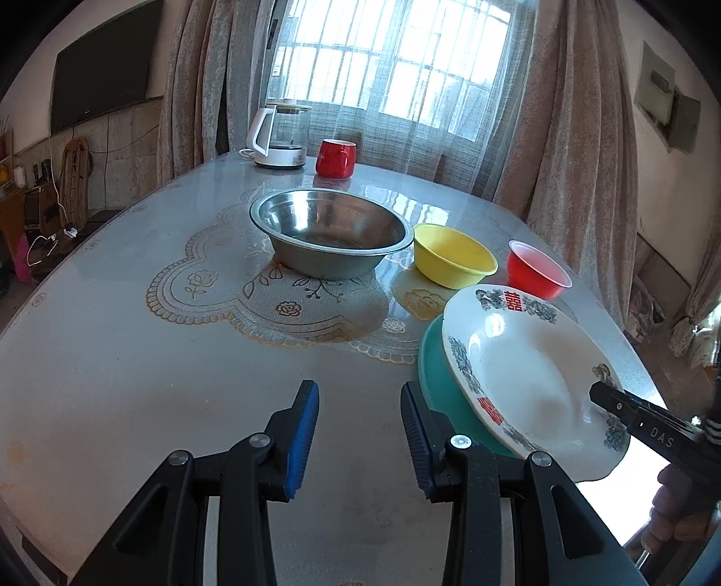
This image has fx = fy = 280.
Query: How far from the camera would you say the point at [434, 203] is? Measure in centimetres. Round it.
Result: It's roughly 60 centimetres from the lens.
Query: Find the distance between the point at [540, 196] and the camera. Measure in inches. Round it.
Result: Somewhere near 33 inches.
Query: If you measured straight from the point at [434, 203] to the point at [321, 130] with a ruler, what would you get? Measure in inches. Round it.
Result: My estimate is 26 inches.
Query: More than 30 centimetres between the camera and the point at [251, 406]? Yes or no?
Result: No.
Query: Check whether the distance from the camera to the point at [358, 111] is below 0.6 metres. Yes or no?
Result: No.
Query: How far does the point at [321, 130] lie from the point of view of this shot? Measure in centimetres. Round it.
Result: Roughly 92 centimetres from the viewpoint.
